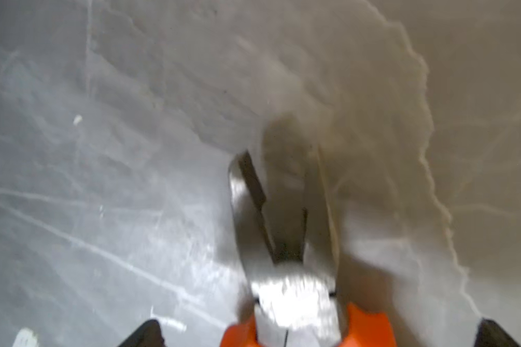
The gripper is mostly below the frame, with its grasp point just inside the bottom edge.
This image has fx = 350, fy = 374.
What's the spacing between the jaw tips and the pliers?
Approximately 0.017 m
